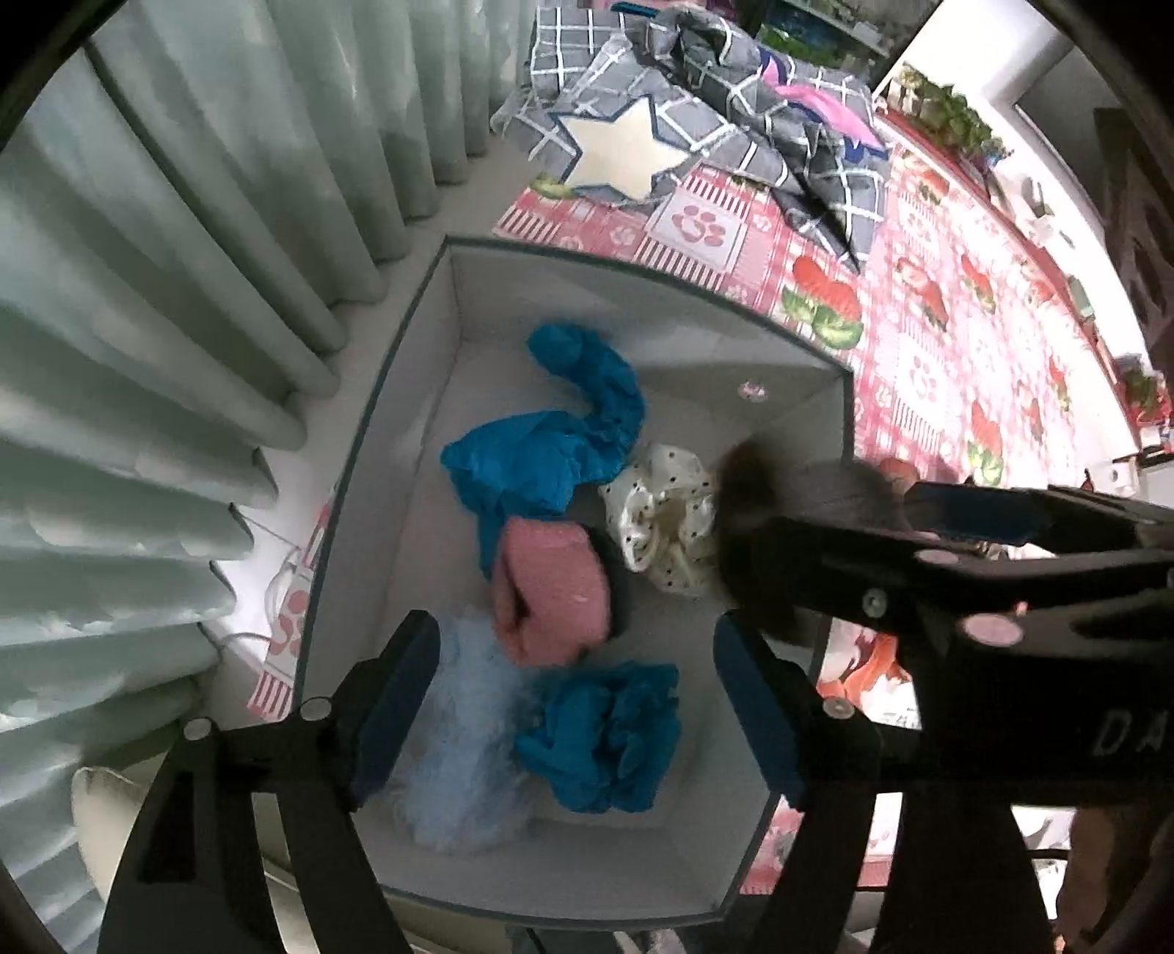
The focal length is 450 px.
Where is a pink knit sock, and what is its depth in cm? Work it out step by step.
Location: (551, 588)
Endpoints: (551, 522), (551, 665)
Apparent span = 665 − 522 = 143 px
Actual span ≈ 6.8 cm
Depth = focal length × actual span / apparent span = 450 × 6.8 / 143 = 21.4 cm
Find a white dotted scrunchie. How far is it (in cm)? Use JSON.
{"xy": [661, 514], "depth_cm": 21.7}
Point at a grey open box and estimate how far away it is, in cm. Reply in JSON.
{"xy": [412, 412], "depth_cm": 20.6}
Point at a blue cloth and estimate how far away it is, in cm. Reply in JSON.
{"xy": [544, 456], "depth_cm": 21.7}
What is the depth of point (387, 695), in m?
0.083
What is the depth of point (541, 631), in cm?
19.7
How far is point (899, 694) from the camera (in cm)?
20.1
